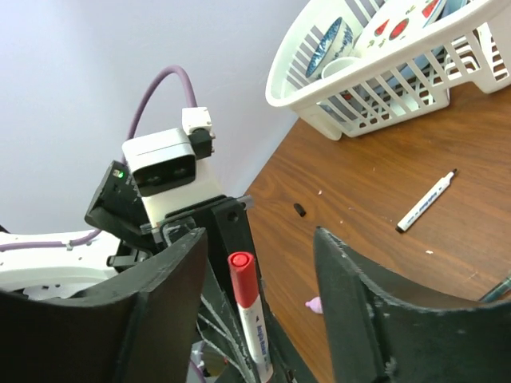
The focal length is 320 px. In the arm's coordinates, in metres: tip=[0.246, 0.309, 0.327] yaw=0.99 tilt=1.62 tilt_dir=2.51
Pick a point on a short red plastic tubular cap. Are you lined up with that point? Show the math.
Short red plastic tubular cap: at (242, 262)
Going straight down, the gripper lands at: (477, 368)
Gap right in the picture ≈ -0.013 m
Gap up in the picture ≈ -0.010 m, after correcting for the viewing angle (in raw pixels, the point is above the landing spot)
Picture right, in the arm's axes = (cos(yaw), sin(yaw)) = (cos(0.99), sin(0.99)) = (0.549, 0.836)
Picture up, in the arm's axes = (-sin(yaw), cos(yaw)) = (-0.836, 0.549)
Move = gap right × picture right + gap up × picture up = -0.013 × (0.549, 0.836) + (-0.010) × (-0.836, 0.549) = (0.001, -0.016) m
New position = tip + move = (0.246, 0.309) + (0.001, -0.016) = (0.247, 0.293) m
Length of the move = √(0.001² + (-0.016)²) = 0.016 m
Lined up (within 0.02 m)? 0.016 < 0.02, so yes
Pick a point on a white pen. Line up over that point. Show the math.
White pen: at (426, 201)
Going straight down, the gripper lands at: (477, 368)
Gap right in the picture ≈ 0.028 m, after correcting for the viewing angle (in raw pixels, the point is left of the landing spot)
Gap up in the picture ≈ 0.196 m
Picture right, in the arm's axes = (cos(yaw), sin(yaw)) = (cos(0.99), sin(0.99)) = (0.549, 0.836)
Picture up, in the arm's axes = (-sin(yaw), cos(yaw)) = (-0.836, 0.549)
Move = gap right × picture right + gap up × picture up = 0.028 × (0.549, 0.836) + 0.196 × (-0.836, 0.549) = (-0.148, 0.131) m
New position = tip + move = (0.246, 0.309) + (-0.148, 0.131) = (0.098, 0.440) m
Length of the move = √((-0.148)² + 0.131²) = 0.198 m
Lined up before moving (within 0.02 m)? 0.198 ≥ 0.02, so no
